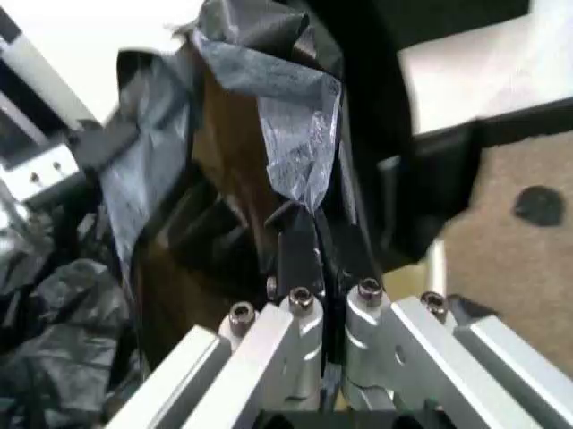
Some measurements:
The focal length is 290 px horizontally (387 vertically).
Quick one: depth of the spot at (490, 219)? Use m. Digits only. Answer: 0.50
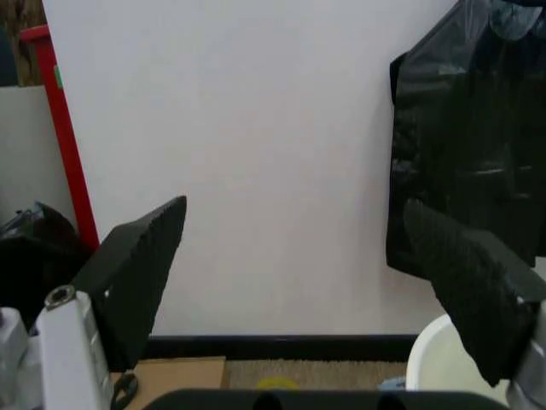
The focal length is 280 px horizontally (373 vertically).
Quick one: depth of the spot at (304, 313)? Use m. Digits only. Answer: 0.58
